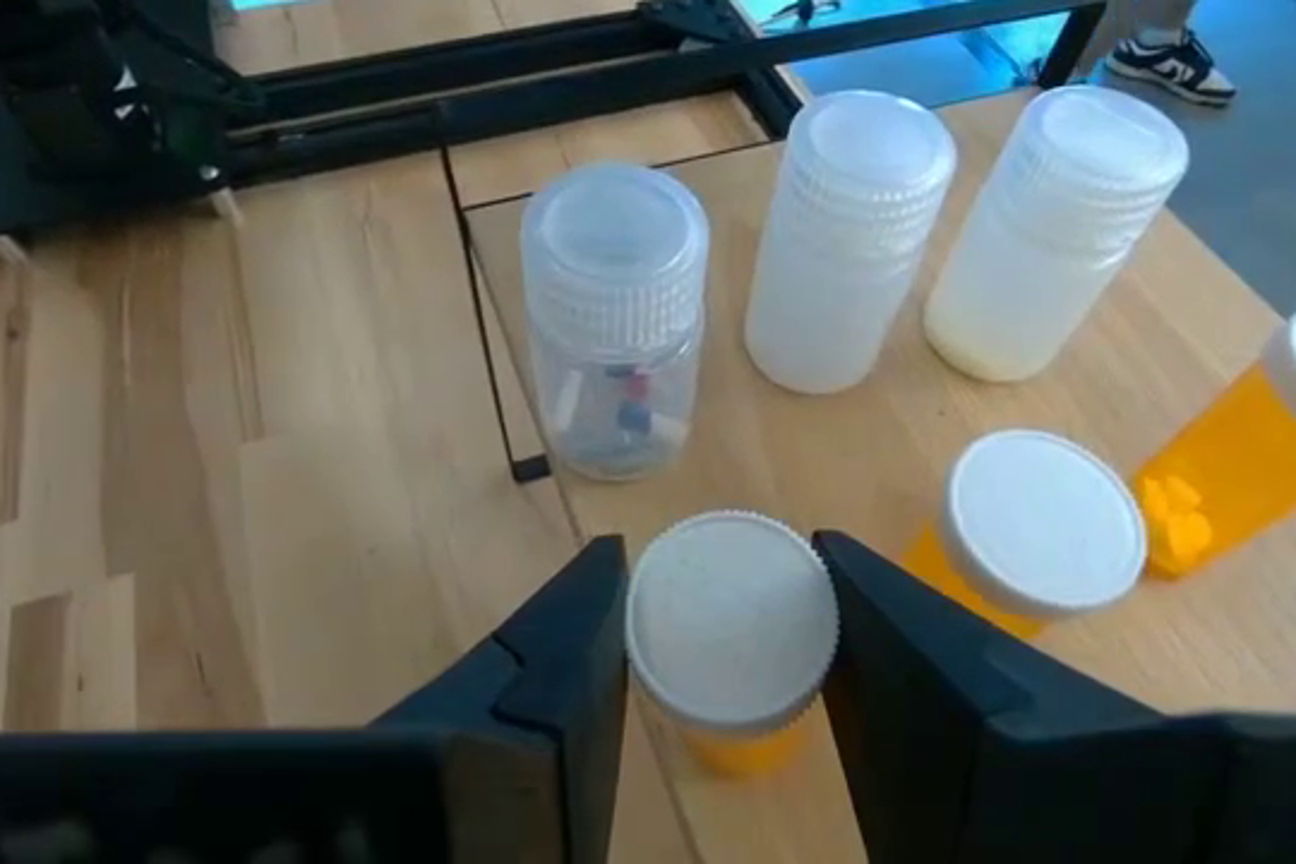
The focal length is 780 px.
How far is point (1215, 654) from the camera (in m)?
0.155
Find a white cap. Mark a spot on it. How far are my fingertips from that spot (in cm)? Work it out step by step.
Where the fingertips would meet: at (727, 564), depth ~ 10.9 cm
White cap: at (728, 603), depth ~ 9.0 cm
Ahead = object depth - fingertip depth = 9.0 - 10.9 = -1.9 cm
Right of the fingertips ~ -0.2 cm
Down from the fingertips ~ 0.1 cm
Distance = sqrt(ahead**2 + right**2 + down**2) = sqrt((-1.9)**2 + (-0.2)**2 + 0.1**2) = 1.9 cm
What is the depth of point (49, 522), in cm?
31.6
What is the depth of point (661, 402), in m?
0.152
